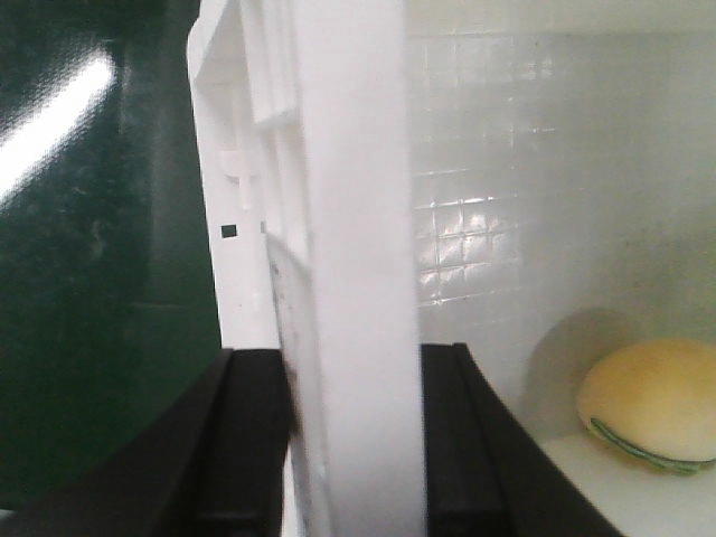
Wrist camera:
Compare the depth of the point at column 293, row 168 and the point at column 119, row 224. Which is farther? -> the point at column 119, row 224
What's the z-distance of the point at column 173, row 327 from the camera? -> 336 mm
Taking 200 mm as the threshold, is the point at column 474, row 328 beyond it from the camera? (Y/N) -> Y
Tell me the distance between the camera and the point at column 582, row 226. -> 352 mm
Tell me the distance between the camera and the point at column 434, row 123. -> 316 mm
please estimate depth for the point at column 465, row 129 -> 327 mm
